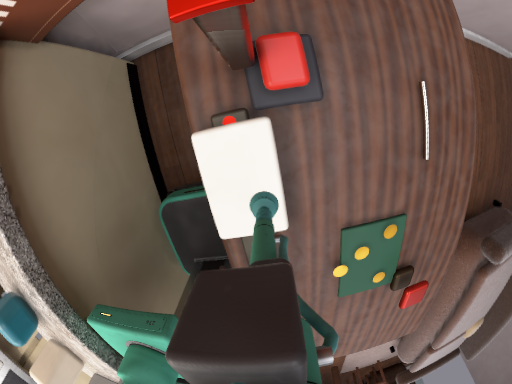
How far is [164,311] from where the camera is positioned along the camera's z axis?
910mm

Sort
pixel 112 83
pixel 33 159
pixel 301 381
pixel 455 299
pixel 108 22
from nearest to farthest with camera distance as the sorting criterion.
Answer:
pixel 301 381 → pixel 33 159 → pixel 108 22 → pixel 112 83 → pixel 455 299

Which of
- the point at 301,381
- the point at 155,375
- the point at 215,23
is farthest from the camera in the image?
the point at 155,375

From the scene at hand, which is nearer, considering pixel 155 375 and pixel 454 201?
pixel 155 375

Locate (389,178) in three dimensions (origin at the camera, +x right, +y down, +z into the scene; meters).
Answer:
(0.269, -0.027, 0.357)

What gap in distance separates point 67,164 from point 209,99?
2.023ft

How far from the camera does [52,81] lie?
0.40 meters

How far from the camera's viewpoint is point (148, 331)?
13.79 inches

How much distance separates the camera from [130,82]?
2.948 feet

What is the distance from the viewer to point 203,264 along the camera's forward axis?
103.9 cm

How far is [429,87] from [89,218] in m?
1.07

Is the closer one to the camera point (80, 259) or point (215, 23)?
point (215, 23)

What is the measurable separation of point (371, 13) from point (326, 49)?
13.9 cm

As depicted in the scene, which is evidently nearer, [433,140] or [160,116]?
[433,140]

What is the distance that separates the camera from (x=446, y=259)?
17.23 inches

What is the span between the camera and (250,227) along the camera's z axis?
0.36 m

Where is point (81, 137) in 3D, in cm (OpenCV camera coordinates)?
(-67.5, -21.1, 58.1)

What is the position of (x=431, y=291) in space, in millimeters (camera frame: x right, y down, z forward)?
(628, 356, 491)

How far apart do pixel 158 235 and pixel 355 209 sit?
1.03 m

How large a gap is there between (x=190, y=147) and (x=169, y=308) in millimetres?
930

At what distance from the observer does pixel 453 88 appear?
271 mm

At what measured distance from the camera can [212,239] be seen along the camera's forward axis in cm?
103.7

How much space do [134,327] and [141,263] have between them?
55.7cm
